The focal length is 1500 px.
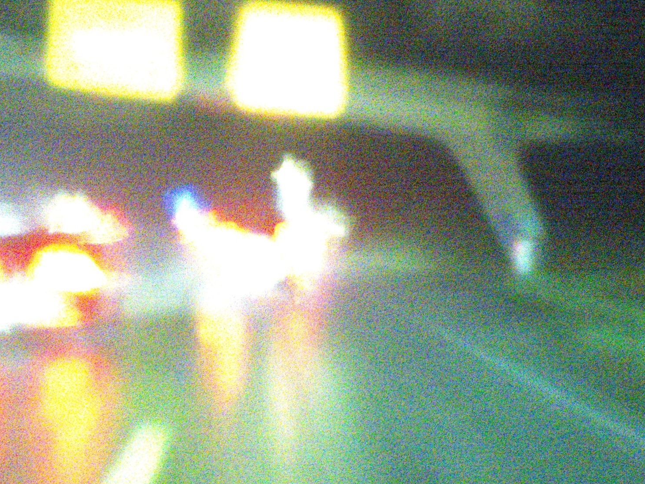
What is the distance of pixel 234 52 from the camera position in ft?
150

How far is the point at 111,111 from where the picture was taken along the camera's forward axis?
4420 centimetres

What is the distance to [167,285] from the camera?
146ft

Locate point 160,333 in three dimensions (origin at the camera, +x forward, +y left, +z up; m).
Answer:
(44.63, 4.82, -2.71)

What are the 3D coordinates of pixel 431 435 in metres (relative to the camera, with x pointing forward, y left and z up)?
(10.64, -0.77, -1.36)

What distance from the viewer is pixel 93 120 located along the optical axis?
44249 millimetres

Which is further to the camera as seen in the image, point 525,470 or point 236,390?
point 236,390

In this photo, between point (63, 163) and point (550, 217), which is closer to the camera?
point (63, 163)

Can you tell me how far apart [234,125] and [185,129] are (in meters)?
1.44

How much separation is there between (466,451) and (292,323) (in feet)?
119

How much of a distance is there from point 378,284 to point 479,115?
816cm

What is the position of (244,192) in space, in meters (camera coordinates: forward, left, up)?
(46.32, 2.41, 1.50)

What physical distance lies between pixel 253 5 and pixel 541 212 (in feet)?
43.6

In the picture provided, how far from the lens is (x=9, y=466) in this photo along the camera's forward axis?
9363mm

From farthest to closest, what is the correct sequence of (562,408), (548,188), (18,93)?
(548,188), (18,93), (562,408)

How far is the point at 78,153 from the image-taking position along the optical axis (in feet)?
145

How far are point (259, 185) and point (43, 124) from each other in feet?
22.7

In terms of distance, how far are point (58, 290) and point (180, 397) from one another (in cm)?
2804

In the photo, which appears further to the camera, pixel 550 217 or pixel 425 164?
pixel 550 217

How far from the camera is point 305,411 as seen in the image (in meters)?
46.8

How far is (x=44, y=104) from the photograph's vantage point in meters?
43.7

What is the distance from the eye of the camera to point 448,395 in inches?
528

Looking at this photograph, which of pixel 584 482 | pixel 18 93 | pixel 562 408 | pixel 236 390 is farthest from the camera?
pixel 236 390
